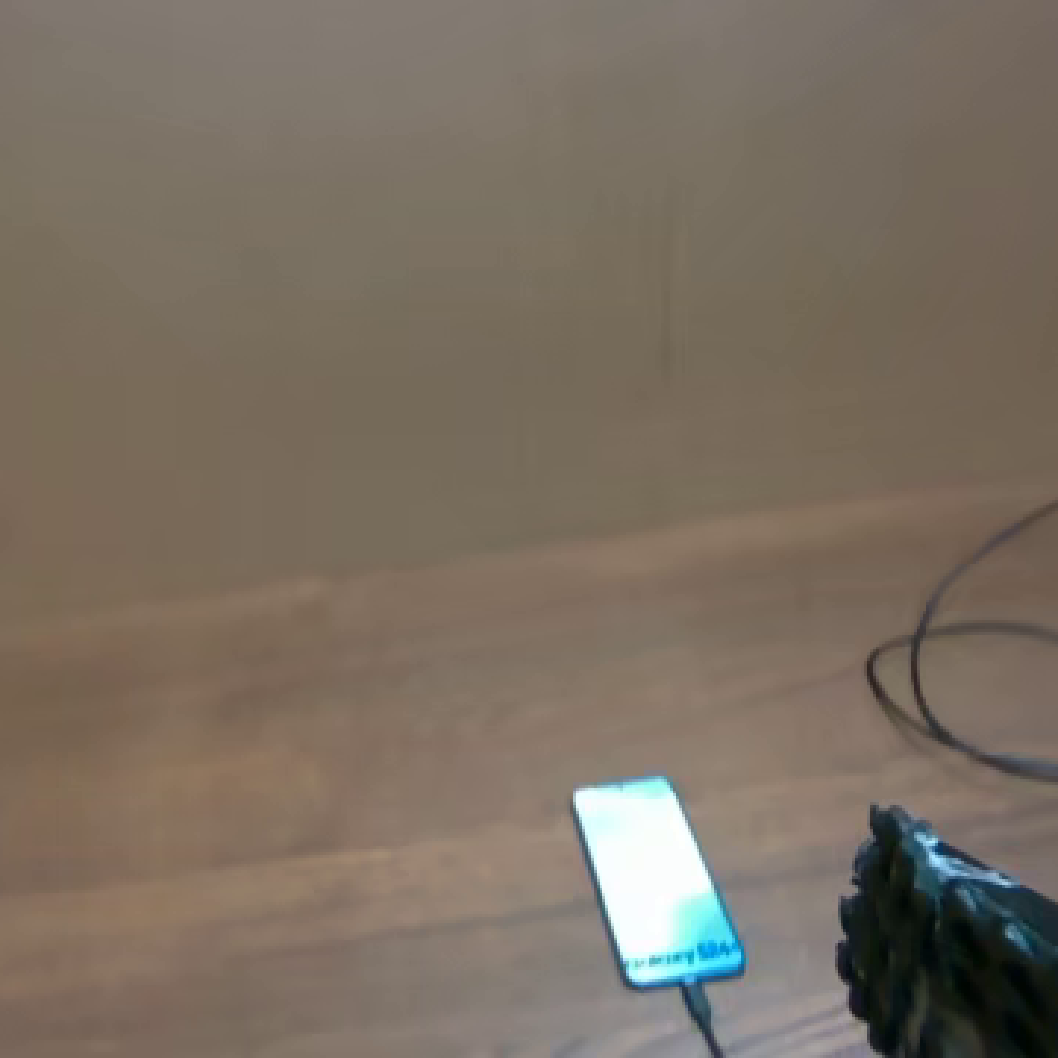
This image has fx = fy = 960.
Width-wise, the phone comes in at 75 millimetres.
